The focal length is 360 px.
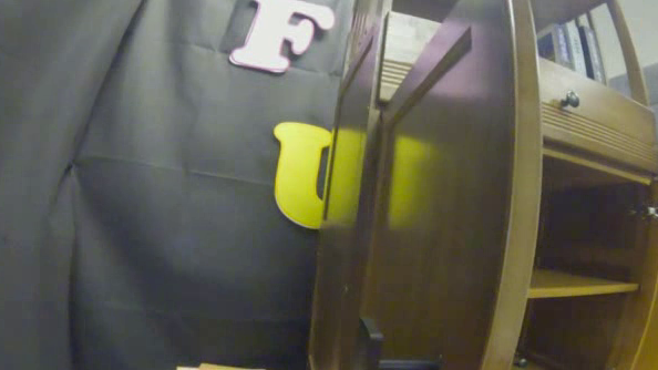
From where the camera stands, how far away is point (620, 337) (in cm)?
46.4

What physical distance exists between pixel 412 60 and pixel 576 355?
793mm

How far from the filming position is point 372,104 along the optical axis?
396 millimetres

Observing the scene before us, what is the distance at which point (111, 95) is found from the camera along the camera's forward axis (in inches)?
29.80

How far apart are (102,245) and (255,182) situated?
415 mm

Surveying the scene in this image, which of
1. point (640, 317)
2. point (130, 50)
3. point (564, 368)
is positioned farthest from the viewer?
point (130, 50)

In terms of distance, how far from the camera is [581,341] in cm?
57.7

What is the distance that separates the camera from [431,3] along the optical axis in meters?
0.84

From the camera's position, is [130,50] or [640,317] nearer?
[640,317]

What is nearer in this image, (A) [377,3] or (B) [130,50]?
(A) [377,3]

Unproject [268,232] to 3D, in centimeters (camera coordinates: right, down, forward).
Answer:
(-14.5, 12.6, 82.6)

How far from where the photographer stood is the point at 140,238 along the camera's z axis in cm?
72.7

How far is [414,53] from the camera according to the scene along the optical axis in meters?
0.43

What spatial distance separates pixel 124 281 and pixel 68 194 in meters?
0.27

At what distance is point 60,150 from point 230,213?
1.481ft

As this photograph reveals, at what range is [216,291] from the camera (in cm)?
76.2

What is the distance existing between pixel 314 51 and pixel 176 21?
42.4 centimetres

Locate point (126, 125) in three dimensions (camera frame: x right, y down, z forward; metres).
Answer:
(-0.500, -0.172, 0.760)

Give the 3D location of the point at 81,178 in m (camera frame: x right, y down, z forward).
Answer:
(-0.597, -0.029, 0.698)

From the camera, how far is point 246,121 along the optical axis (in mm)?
866

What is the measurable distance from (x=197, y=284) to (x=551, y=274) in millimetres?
790

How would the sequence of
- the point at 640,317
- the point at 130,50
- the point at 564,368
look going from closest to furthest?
the point at 640,317
the point at 564,368
the point at 130,50
